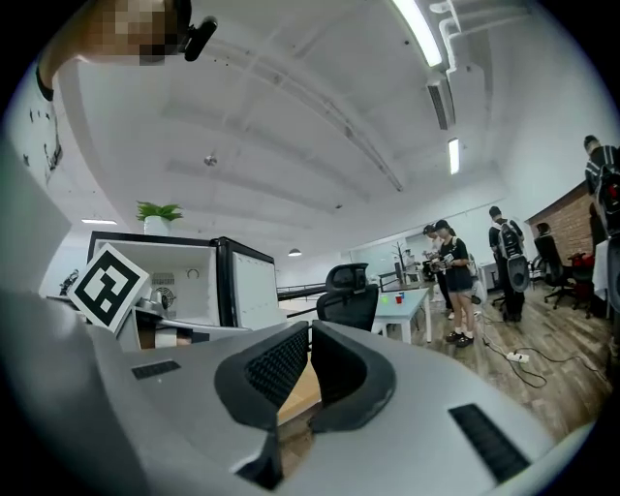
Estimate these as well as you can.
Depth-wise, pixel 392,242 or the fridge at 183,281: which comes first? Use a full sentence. Comparing how far pixel 392,242 and the fridge at 183,281 are from the camera, the nearer is the fridge at 183,281.
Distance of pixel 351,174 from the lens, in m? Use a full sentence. Pixel 351,174 has a depth from the camera of 3.309 meters.
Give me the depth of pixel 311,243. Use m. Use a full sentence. The camera sees pixel 311,243 at a depth of 5.436 meters.
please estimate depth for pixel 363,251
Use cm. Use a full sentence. The estimated depth of pixel 363,251 from the camera is 447.8 centimeters.
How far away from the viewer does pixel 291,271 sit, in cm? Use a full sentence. Looking through the camera, pixel 291,271 is about 508.6 centimeters away.
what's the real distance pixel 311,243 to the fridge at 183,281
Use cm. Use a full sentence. The segment joining pixel 311,243 and the fridge at 183,281 has a length of 500.8 centimeters.
